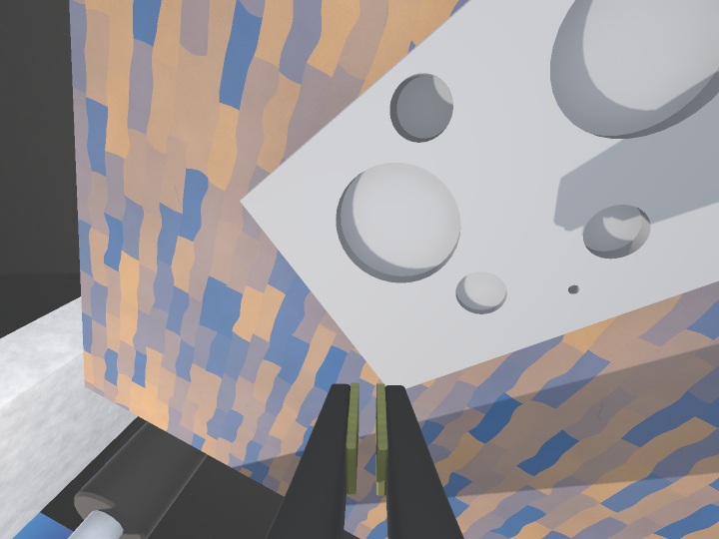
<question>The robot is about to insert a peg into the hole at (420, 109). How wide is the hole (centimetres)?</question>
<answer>2 centimetres</answer>
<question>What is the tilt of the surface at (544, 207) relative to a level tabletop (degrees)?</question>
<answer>0°</answer>
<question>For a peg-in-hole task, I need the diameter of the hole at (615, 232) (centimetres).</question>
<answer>2 centimetres</answer>
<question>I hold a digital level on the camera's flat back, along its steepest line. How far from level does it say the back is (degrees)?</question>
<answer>30°</answer>
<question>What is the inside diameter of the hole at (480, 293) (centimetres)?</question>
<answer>2 centimetres</answer>
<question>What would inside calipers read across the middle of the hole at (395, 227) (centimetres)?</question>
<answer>5 centimetres</answer>
